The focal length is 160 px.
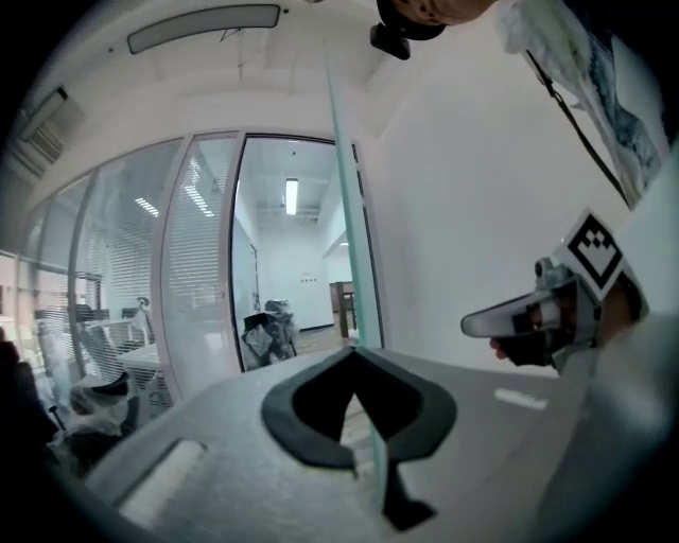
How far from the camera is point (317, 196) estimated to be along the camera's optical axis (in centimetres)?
368.2

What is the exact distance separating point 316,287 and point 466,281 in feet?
13.291

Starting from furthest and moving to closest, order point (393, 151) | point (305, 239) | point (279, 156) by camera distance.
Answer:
point (305, 239) > point (279, 156) > point (393, 151)

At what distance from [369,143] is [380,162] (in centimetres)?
21.8

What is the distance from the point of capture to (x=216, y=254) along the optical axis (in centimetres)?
70.1

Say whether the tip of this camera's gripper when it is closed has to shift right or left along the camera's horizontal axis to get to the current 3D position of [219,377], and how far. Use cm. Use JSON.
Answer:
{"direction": "left", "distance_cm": 66.4}

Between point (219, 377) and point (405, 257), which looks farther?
point (405, 257)

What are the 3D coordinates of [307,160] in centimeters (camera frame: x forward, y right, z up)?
(255.9, -69.3, 199.0)

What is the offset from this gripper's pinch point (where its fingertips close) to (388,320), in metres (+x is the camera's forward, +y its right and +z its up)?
(0.862, 0.271, -0.277)

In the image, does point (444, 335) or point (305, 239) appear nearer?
point (444, 335)

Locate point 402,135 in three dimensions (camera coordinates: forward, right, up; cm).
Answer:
(91.0, 41.2, 96.1)

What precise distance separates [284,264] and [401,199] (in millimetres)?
3776

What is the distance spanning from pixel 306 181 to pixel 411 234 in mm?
2964

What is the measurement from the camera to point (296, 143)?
0.970m

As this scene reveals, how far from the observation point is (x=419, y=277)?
958 millimetres

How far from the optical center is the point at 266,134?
0.868 metres

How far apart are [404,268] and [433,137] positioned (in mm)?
847

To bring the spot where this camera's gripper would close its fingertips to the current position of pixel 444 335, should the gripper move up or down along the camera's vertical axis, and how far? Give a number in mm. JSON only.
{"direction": "down", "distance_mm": 327}

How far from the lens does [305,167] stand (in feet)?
8.882

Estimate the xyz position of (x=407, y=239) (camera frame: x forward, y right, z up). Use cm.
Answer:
(102.7, 42.4, 20.2)

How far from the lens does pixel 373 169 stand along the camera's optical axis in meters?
1.107

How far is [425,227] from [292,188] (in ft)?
7.531

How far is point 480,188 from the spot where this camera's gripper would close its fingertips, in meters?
0.841

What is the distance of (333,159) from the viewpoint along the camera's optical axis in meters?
2.608

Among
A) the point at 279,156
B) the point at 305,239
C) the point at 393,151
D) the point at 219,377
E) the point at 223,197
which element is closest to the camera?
the point at 219,377

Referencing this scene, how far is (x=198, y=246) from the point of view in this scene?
668mm

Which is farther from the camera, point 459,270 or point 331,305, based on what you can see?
point 331,305
